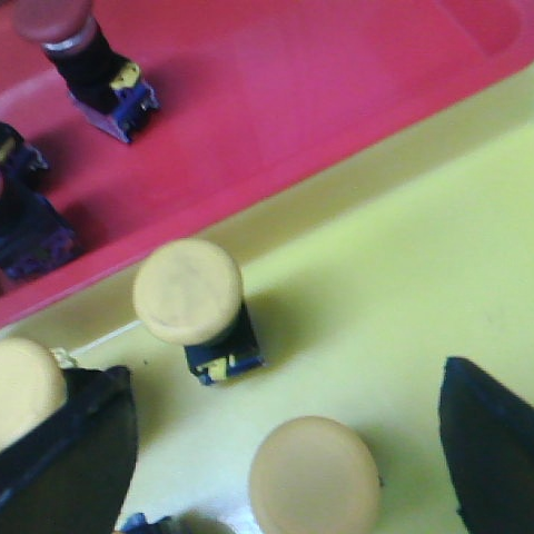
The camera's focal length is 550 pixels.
**If you read the photo like a line of Hebrew text, does the yellow tray @ <478, 236> come before or after the middle?**
Before.

**If the hand sits mid-frame, which side of it, left or right, has more room to spare because of the yellow tray @ <478, 236>?**
Left.

